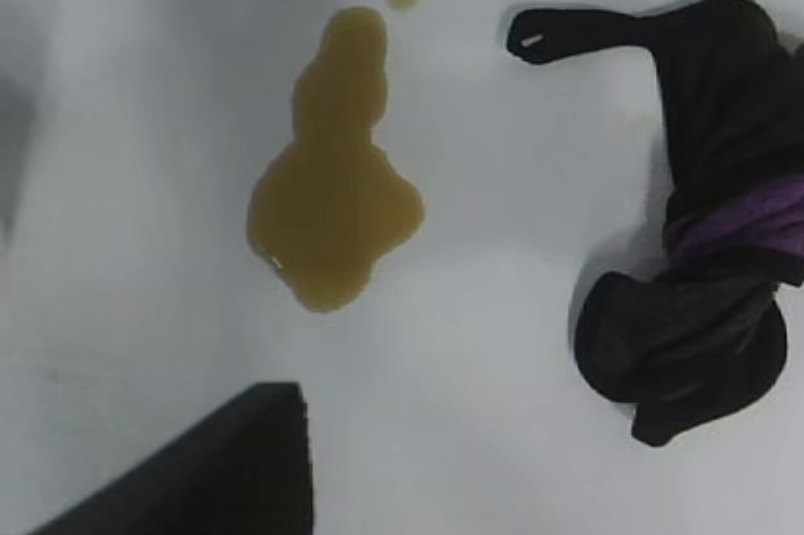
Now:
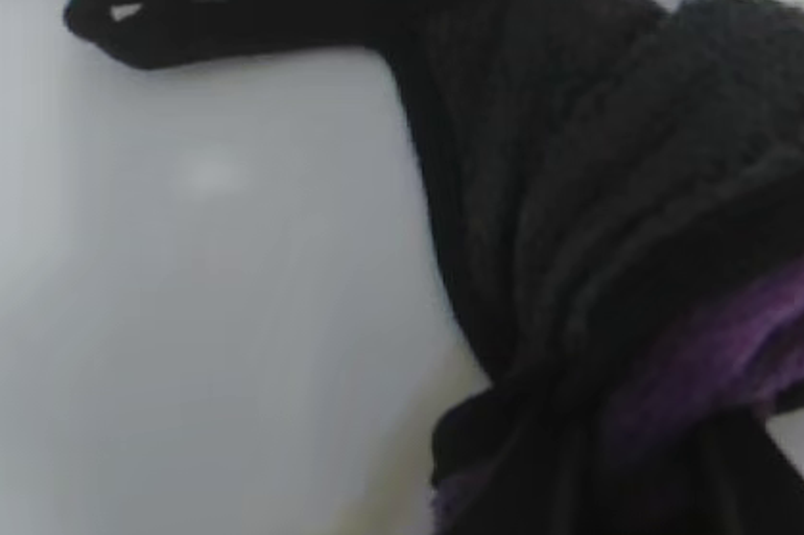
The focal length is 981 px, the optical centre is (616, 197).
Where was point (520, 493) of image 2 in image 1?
on the gripper
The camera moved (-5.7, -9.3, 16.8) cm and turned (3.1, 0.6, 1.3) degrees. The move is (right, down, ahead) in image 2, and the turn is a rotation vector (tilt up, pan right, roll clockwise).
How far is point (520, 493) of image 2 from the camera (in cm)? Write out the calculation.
Same point in image 1: it moves with the camera, so can't triangulate
Depth by eye ≈ 9.0 cm
